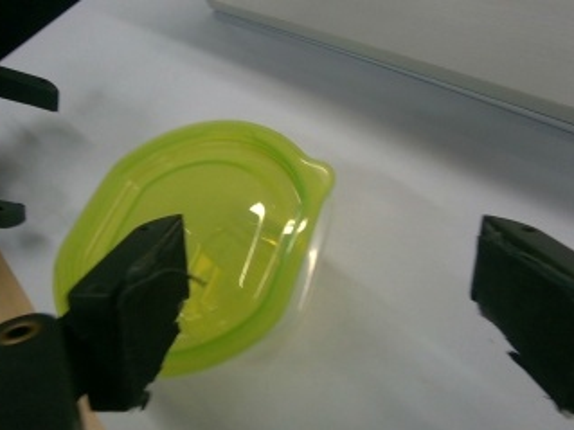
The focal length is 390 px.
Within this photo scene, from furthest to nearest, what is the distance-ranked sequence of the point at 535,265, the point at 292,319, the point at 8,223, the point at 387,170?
the point at 8,223
the point at 387,170
the point at 292,319
the point at 535,265

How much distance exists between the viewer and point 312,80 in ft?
0.853

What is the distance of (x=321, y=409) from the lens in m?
0.160

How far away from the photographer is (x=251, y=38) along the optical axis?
306mm

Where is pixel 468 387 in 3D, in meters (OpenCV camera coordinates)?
(0.070, 0.066, 0.147)

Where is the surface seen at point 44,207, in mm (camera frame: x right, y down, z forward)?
(-170, -5, 276)

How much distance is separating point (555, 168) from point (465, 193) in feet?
0.138

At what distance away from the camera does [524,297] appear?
0.077m

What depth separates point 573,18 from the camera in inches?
7.98

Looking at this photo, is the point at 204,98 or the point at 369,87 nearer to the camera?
the point at 369,87

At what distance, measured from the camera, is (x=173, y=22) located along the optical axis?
0.353 m

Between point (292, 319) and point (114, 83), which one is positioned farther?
point (114, 83)

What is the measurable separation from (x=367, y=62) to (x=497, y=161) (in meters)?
0.108

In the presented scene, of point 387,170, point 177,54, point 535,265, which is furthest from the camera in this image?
point 177,54

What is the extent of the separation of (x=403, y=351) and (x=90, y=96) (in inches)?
12.40

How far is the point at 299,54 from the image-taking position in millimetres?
277

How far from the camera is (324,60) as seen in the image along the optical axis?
10.49 inches

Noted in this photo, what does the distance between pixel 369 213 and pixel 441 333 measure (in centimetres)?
6.7

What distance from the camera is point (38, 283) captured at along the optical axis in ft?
0.793

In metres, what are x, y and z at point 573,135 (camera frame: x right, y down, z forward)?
(0.139, -0.038, 0.185)

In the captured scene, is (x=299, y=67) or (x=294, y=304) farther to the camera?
(x=299, y=67)

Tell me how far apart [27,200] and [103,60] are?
0.150 m

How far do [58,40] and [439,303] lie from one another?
439 mm
